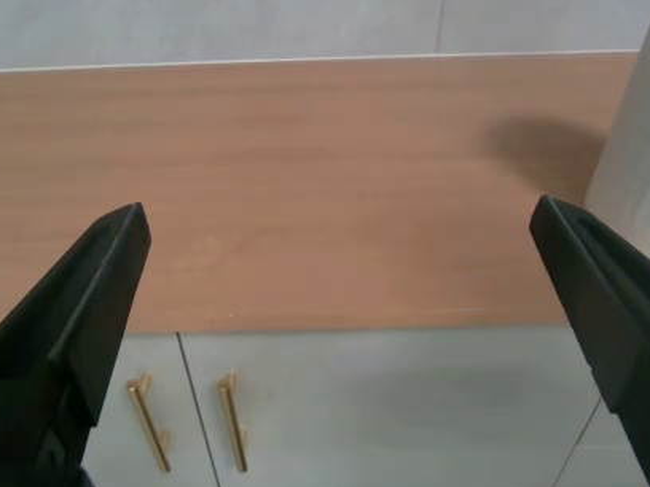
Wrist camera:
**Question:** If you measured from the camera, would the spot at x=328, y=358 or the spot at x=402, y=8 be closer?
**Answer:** the spot at x=328, y=358

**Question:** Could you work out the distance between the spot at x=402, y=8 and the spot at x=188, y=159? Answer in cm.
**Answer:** approximately 46.4 centimeters

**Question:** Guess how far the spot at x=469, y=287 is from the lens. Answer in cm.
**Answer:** approximately 42.9 centimeters

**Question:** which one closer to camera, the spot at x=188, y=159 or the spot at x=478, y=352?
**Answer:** the spot at x=478, y=352

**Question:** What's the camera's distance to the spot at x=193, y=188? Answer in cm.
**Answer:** approximately 55.8 centimeters

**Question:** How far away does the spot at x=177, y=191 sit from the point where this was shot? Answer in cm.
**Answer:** approximately 55.2 centimeters

